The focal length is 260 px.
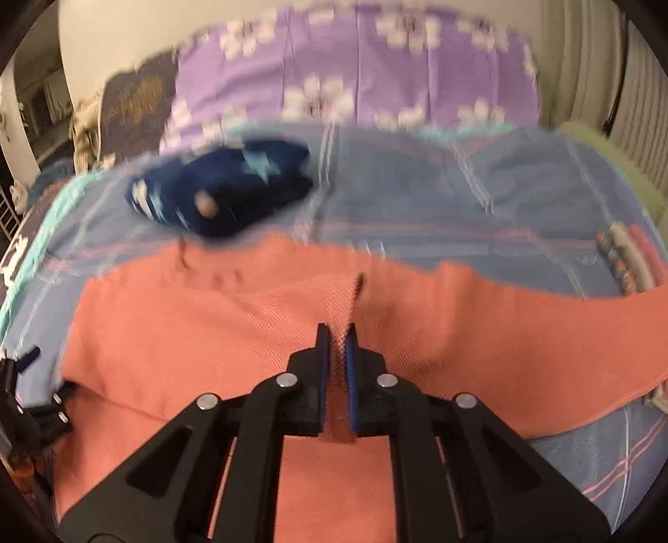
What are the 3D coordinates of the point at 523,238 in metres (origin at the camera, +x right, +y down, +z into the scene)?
(0.253, -0.035, 0.275)

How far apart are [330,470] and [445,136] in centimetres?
71.8

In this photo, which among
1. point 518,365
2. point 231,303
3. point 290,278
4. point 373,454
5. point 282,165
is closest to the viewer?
point 373,454

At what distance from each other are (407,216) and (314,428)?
30.6 cm

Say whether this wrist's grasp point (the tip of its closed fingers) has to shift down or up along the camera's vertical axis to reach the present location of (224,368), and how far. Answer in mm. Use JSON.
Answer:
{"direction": "down", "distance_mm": 40}

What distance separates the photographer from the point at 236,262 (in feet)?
0.817

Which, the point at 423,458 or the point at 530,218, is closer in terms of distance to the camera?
the point at 423,458

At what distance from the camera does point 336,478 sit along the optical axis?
121mm

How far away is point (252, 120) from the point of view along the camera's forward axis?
29.00 inches

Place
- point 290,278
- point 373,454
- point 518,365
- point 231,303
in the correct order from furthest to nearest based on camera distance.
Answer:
point 290,278 → point 231,303 → point 518,365 → point 373,454

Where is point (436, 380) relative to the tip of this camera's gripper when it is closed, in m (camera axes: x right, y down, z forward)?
(0.069, 0.043, 0.026)

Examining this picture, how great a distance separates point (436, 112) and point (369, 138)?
39.3 centimetres

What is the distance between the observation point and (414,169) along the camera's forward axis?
0.489 meters

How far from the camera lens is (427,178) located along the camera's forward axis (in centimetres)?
48.4

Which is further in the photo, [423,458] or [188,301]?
[188,301]

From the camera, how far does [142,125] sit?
28.96 inches

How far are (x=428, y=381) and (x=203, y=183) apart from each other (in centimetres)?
28.6

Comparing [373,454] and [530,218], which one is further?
[530,218]

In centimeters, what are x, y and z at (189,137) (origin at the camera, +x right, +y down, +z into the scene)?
(-52.1, -45.8, 73.5)

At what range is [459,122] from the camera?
69.6 cm

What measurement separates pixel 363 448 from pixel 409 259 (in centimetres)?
17.3

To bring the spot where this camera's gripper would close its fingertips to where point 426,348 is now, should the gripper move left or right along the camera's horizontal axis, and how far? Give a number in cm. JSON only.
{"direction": "right", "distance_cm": 6.6}

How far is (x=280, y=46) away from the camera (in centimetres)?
63.8

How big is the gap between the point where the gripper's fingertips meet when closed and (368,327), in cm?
6.4

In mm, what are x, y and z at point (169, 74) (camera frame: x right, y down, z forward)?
(-683, -788, 672)

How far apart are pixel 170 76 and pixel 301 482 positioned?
4.113 feet

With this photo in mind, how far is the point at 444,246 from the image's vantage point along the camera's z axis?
0.257 meters
